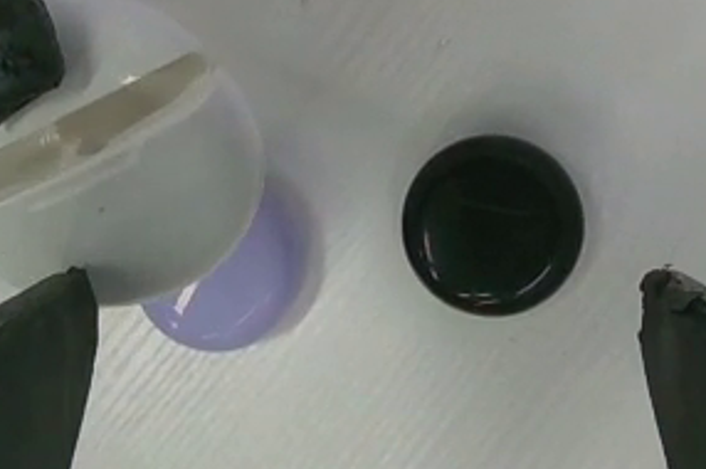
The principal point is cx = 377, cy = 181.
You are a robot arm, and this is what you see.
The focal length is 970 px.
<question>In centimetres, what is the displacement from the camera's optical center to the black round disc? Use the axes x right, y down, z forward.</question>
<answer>(3.1, 1.2, 25.3)</answer>
